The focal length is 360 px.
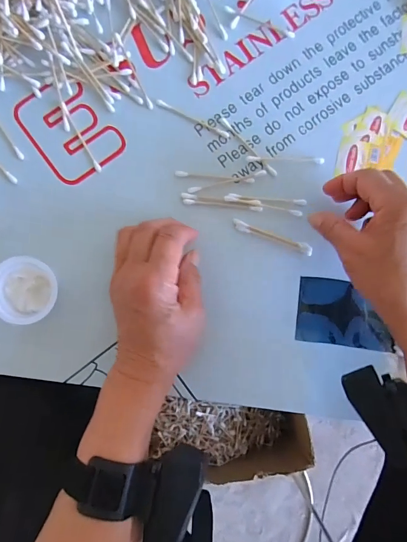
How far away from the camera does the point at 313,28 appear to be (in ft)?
1.153

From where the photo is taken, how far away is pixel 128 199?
13.29 inches

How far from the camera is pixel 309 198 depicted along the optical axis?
34.2 cm

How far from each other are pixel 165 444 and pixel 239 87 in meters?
0.618

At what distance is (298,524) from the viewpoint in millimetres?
761

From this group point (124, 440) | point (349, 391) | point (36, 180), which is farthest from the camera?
point (36, 180)

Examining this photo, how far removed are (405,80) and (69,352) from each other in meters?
0.411

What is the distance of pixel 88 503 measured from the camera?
9.55 inches

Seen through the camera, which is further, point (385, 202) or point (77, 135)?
point (77, 135)

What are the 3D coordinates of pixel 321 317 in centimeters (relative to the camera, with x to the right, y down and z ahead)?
(11.0, 4.4, 34.0)

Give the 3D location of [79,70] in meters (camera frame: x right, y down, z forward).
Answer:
(-0.112, -0.181, 0.329)

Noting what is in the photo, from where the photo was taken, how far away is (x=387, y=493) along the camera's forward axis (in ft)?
1.123

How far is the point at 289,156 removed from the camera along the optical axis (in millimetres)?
345

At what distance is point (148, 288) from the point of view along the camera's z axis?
0.256 meters

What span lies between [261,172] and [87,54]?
0.634 feet

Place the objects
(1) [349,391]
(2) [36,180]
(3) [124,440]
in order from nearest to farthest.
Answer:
(3) [124,440] → (1) [349,391] → (2) [36,180]

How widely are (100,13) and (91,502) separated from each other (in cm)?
40.2

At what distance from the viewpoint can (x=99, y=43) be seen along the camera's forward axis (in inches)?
12.97

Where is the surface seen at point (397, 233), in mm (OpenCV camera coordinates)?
(134, -26, 253)

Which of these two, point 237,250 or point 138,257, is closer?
point 138,257

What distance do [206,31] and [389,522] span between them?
0.485 metres

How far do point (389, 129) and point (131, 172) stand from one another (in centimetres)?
24.9

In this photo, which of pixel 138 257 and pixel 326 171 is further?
pixel 326 171
